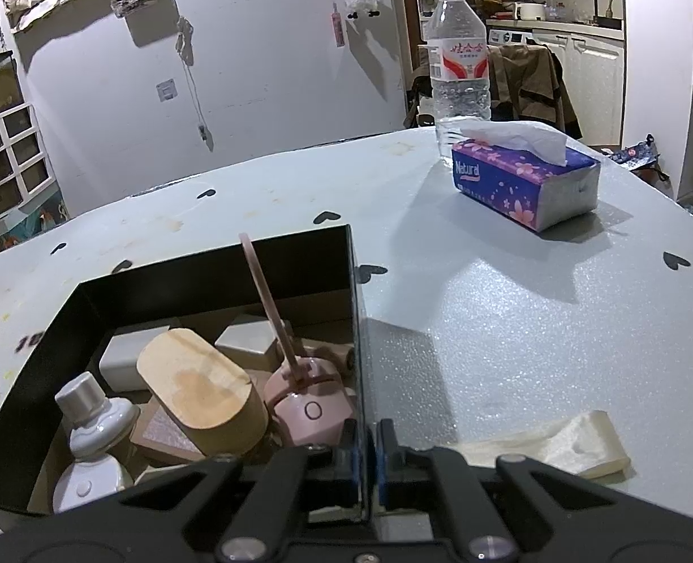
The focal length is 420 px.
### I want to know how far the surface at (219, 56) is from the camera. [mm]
993

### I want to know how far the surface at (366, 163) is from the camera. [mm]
513

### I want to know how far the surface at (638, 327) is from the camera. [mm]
217

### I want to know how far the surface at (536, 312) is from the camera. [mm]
247

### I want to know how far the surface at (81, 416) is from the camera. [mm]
190

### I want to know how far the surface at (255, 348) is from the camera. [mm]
231

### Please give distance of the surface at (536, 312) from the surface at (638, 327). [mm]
70

